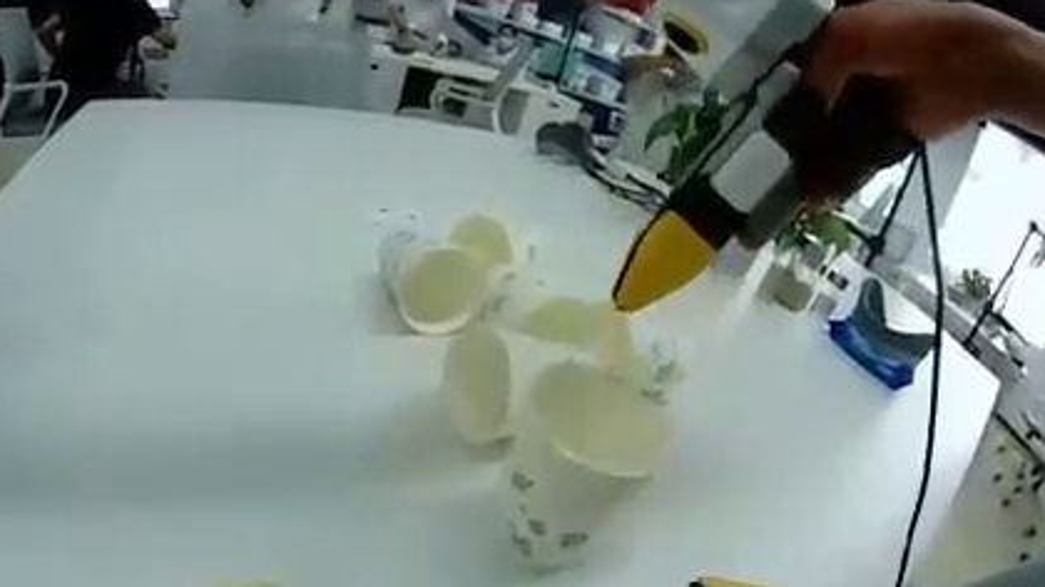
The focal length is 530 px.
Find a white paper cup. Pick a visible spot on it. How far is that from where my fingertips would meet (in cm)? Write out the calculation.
Where the fingertips would meet: at (474, 549), depth ~ 12.4 cm
White paper cup: at (434, 279), depth ~ 39.0 cm
Forward = object depth - fingertip depth = 39.0 - 12.4 = 26.6 cm
Right of the fingertips ~ -3.5 cm
Down from the fingertips ~ -10.0 cm
Straight-line distance = sqrt(forward**2 + right**2 + down**2) = sqrt(26.6**2 + (-3.5)**2 + (-10.0)**2) = 28.6 cm
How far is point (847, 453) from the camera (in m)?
0.449
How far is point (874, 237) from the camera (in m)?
1.778
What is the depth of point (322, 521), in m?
0.251
